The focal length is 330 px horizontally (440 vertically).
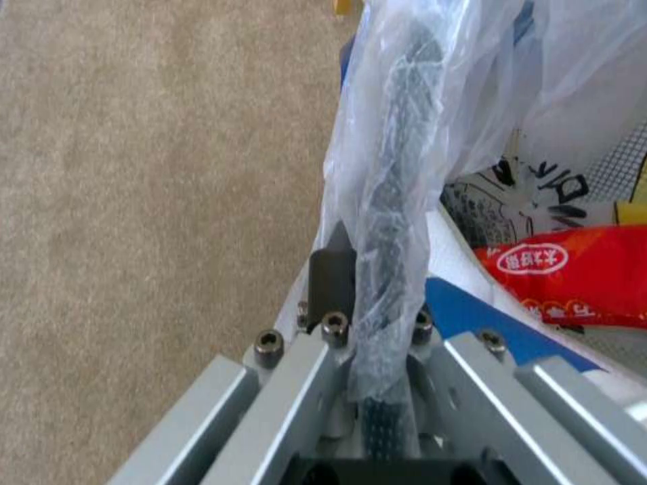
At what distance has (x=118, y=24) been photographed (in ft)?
1.815

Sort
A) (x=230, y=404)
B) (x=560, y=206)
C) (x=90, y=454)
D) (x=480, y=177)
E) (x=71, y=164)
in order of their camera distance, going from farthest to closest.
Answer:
(x=71, y=164)
(x=90, y=454)
(x=480, y=177)
(x=560, y=206)
(x=230, y=404)

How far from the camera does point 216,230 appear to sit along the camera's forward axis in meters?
0.472

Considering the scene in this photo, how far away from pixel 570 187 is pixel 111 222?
1.687 feet

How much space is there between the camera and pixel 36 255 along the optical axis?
0.434 metres

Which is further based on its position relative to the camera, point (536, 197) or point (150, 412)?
point (150, 412)

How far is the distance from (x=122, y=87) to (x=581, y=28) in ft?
1.900

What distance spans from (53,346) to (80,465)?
0.114 meters

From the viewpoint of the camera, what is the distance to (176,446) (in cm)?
6.4

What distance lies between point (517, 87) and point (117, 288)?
467 millimetres

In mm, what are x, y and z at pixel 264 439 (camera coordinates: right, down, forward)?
(-12, 29, 65)

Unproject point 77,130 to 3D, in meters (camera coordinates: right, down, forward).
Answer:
(-0.366, -0.125, 0.491)

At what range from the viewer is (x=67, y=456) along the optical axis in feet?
1.230

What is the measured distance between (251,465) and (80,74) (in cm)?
63.0

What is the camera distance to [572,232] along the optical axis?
203mm

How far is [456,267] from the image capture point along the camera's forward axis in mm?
227

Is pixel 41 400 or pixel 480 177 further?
pixel 41 400

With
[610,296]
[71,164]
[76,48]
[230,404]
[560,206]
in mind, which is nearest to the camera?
[230,404]

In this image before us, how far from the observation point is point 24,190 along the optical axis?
45.6 centimetres

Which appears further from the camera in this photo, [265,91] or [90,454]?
[265,91]

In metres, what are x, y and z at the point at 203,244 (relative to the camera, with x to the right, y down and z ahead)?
(-0.168, 0.002, 0.465)

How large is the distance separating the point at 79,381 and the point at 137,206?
18.2 cm

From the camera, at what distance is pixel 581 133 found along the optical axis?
190mm
